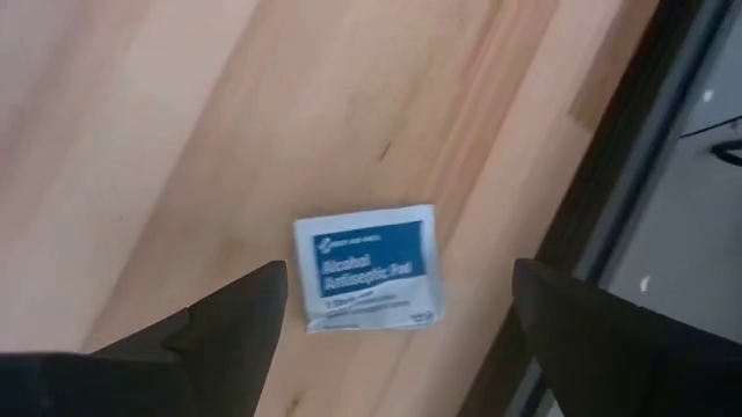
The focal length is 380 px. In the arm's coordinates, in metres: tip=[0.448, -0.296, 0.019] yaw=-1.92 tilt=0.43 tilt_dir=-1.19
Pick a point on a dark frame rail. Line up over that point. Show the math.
Dark frame rail: pixel (648, 139)
Spot straight below the gripper: (380, 259)
Error right in the picture: about 0.096 m
Error up in the picture: about 0.043 m
Picture right, in the arm's axes = (cos(yaw), sin(yaw)) = (cos(-1.92), sin(-1.92)) = (-0.342, -0.940)
Picture up, in the arm's axes = (-sin(yaw), cos(yaw)) = (0.940, -0.342)
Move = error right * picture right + error up * picture up = 0.096 * (-0.342, -0.940) + 0.043 * (0.940, -0.342) = (0.008, -0.105) m
Goal = tip + move = (0.448, -0.296) + (0.008, -0.105) = (0.456, -0.401) m
Length of the move = sqrt(0.008^2 + (-0.105)^2) = 0.105 m
Lined up to begin with (within 0.02 m)? 0.105 >= 0.02, so no
